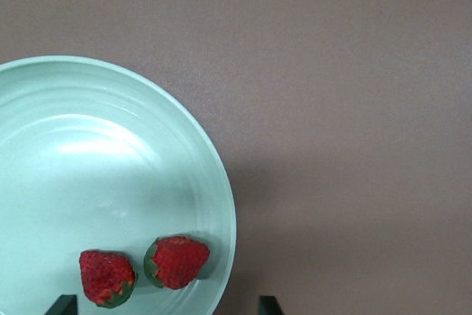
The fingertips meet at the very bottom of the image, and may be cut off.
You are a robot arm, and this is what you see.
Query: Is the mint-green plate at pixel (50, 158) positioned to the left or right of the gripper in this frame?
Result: My answer: left.
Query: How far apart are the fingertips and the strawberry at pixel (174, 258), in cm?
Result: Around 3.8 cm to the strawberry at pixel (174, 258).
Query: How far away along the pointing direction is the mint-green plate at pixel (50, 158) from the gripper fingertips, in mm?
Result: Approx. 53 mm.
